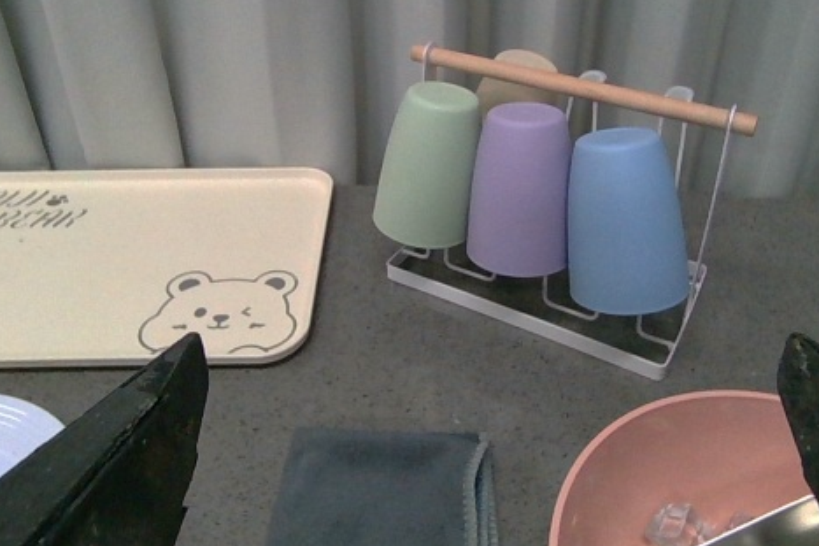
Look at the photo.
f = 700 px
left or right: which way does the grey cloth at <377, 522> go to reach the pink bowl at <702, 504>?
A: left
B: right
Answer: B
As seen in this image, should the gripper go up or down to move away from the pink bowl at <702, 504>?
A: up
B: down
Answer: A
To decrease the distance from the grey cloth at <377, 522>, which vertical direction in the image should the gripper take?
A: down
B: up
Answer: A
